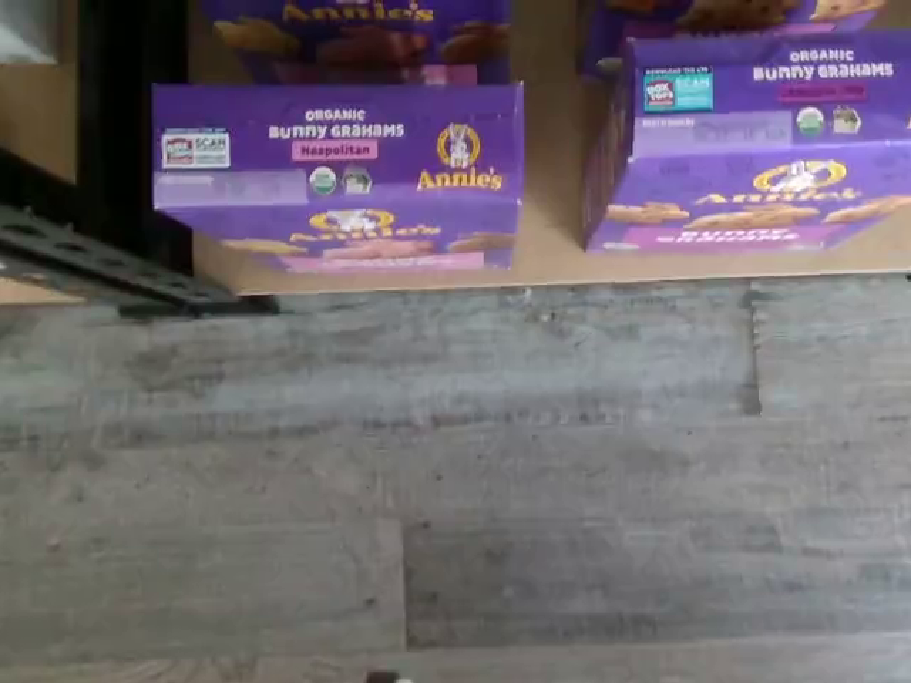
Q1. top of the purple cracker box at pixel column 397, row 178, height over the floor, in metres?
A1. 0.276 m

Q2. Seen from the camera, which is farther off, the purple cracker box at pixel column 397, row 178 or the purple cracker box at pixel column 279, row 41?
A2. the purple cracker box at pixel column 279, row 41

